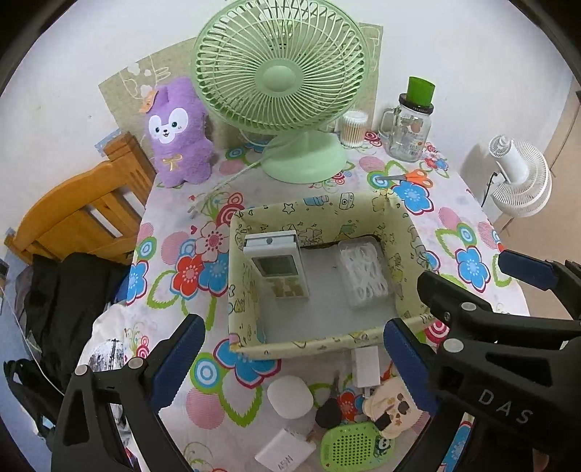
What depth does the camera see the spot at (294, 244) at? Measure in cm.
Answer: 17.5
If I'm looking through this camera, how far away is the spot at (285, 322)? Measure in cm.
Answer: 26.0
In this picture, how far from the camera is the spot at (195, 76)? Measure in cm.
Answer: 18.8
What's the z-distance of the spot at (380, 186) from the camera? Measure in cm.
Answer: 37.6
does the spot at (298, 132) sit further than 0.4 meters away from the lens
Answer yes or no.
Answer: no
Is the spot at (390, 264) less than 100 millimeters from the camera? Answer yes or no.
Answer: no
